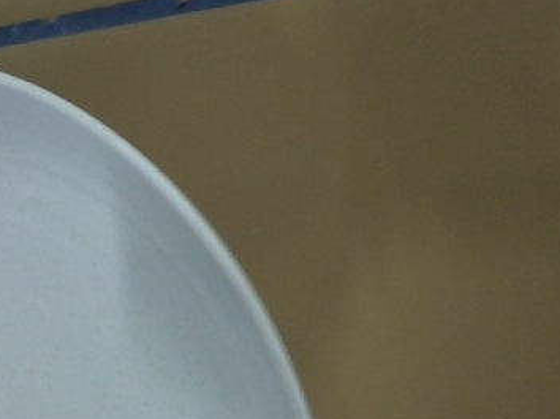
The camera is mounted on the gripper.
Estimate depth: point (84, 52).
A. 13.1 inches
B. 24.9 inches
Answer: A.
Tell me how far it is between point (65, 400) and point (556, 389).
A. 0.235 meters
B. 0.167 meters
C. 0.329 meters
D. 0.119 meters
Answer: B.
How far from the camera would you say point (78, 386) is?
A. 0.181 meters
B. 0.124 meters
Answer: A.
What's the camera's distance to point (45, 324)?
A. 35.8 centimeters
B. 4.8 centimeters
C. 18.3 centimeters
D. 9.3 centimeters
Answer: C.
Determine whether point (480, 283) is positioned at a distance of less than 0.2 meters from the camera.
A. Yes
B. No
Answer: B.
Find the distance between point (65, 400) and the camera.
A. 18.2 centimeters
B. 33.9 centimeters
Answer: A.
